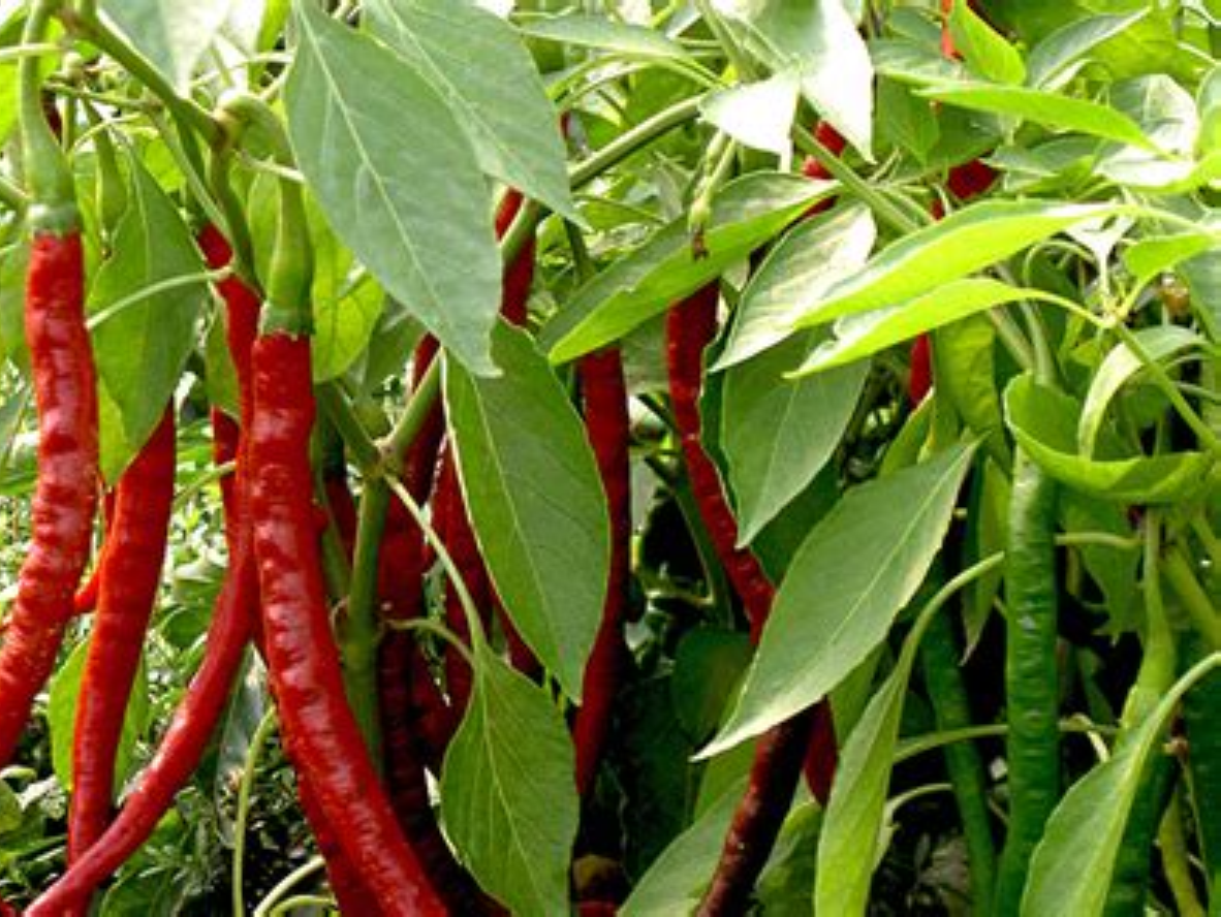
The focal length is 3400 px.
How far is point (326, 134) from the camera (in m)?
0.760
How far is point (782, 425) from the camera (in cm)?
88.6
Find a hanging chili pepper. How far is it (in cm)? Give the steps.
Pixel: (717, 512)
Edges: (674, 308), (816, 797)
Apparent size = √((816 - 674)² + (797 - 308)²) = 509 px
Real size ≈ 14.7 cm
Depth = focal length × real size / apparent size = 3400 × 14.7 / 509 = 98.2 cm
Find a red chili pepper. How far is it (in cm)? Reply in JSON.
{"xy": [38, 568], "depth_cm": 87.5}
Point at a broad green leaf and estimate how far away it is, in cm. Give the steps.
Pixel: (534, 500)
Edges: (500, 326), (577, 695)
Apparent size = √((577 - 500)² + (695 - 326)²) = 377 px
Real size ≈ 10.0 cm
Depth = focal length × real size / apparent size = 3400 × 10.0 / 377 = 90.2 cm
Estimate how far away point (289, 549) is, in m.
0.906
